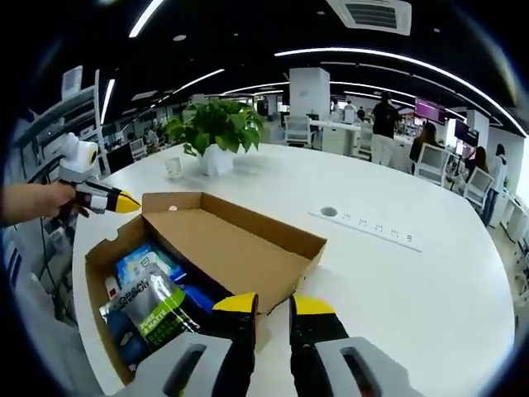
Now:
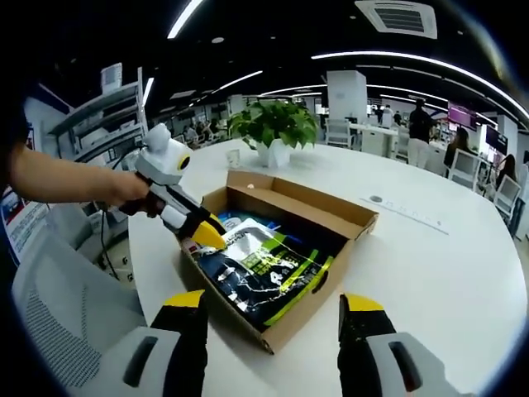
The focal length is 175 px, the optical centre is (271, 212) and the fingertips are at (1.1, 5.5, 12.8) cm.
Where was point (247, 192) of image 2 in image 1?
[158, 224]
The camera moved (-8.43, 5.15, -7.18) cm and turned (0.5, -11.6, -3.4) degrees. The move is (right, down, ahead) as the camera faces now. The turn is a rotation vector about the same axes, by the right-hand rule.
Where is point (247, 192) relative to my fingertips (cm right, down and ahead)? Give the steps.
Same point in image 1: (158, 224)
Lens distortion: too large to triangulate
Estimated depth ≈ 35.5 cm
Right of the camera ≈ -5.0 cm
Down from the camera ≈ -4.2 cm
Offset = (right, down, depth) - fingertips = (-5.0, -4.2, 35.5) - (1.1, 5.5, 12.8) = (-6.1, -9.7, 22.7) cm
Between the fingers? no
